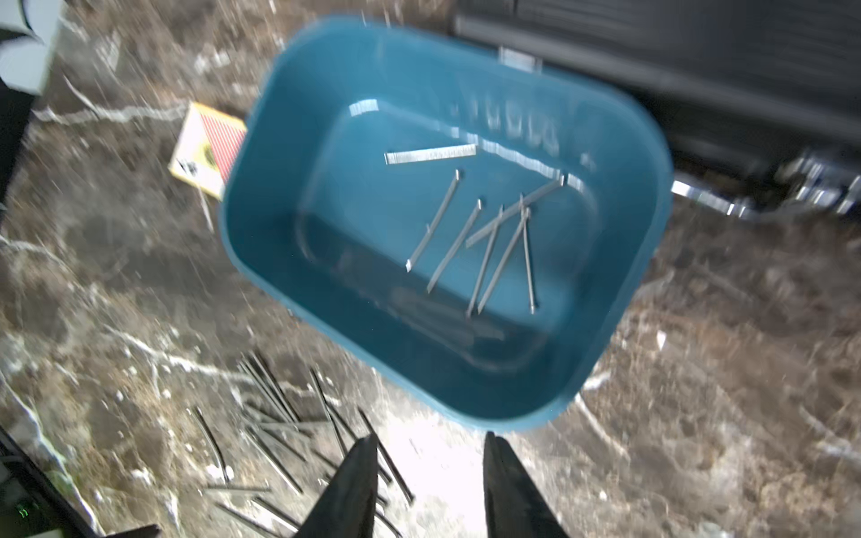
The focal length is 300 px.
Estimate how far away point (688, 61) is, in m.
0.14
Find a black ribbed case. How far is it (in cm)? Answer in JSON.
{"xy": [698, 57], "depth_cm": 13.4}
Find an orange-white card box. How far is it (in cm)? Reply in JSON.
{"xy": [209, 149], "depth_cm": 27.6}
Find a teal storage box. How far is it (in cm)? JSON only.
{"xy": [279, 140], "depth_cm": 22.5}
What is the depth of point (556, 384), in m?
0.15
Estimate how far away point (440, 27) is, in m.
0.24
